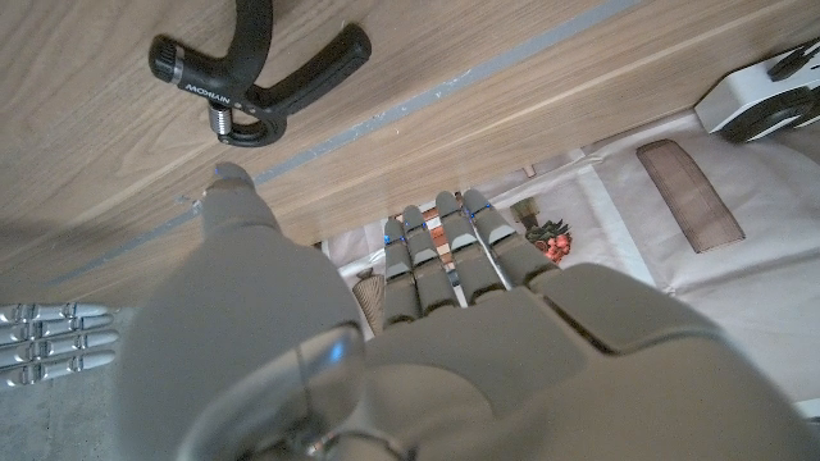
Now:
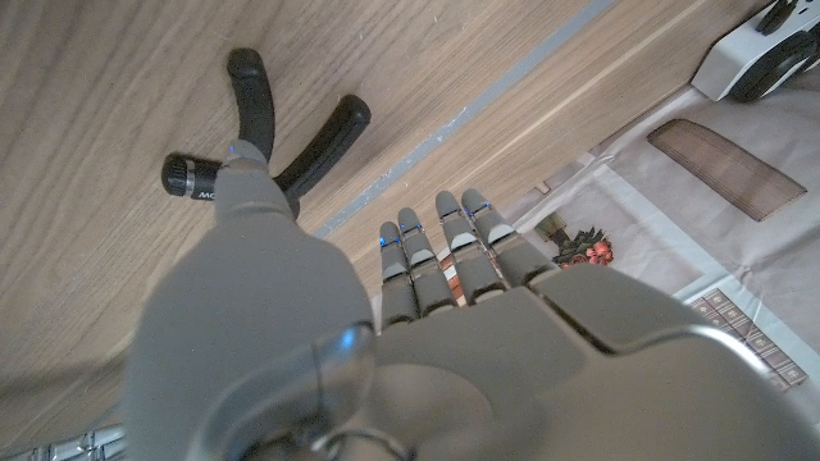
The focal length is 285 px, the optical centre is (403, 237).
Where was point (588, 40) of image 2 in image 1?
[605, 36]
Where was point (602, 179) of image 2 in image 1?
[584, 179]
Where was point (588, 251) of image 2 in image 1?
[550, 240]
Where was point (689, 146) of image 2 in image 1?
[669, 169]
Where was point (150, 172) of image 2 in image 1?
[137, 47]
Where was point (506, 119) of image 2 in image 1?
[508, 94]
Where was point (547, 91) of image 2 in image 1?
[554, 76]
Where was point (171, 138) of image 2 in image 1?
[162, 18]
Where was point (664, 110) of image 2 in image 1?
[661, 128]
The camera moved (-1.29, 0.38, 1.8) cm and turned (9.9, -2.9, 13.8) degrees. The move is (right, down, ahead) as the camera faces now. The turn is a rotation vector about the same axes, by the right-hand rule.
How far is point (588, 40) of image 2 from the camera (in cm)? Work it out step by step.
Same point in image 1: (605, 36)
Lens distortion: small, but non-square pixels can throw off triangulation
Estimated depth ≈ 27.0 cm
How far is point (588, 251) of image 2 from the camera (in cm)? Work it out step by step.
Same point in image 1: (550, 240)
Lens distortion: small
Corrected for the turn = (550, 240) rotated by (-9.9, 2.9, -13.8) degrees = (572, 252)
Parallax in x = 572 - 588 = -16 px
Pixels from centre = 572 - 403 = 169 px
Depth = (focal length · move right - pixels from centre · move ahead) / parallax = (285 · (-1.29) - 169 · 1.8) / (-16) = (-367.65 - 304.2) / (-16) = -671.85 / (-16) = 42.0 cm
